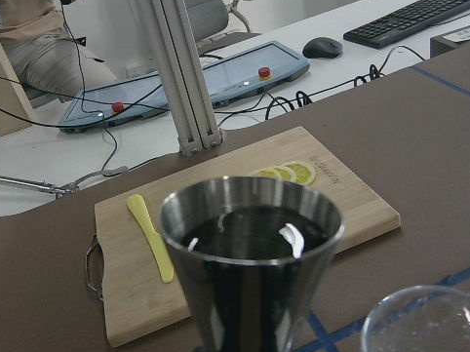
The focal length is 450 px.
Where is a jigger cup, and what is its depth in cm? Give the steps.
Position in the image: (249, 305)
Opposite edges: (175, 269), (325, 269)
Apparent size = 325 - 175 = 150 px
True size ≈ 6.2 cm
Depth = focal length · true size / apparent size = 450 · 6.2 / 150 = 18.6 cm
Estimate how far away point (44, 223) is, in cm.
66.3
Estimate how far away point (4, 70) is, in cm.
118.9
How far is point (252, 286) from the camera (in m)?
0.175
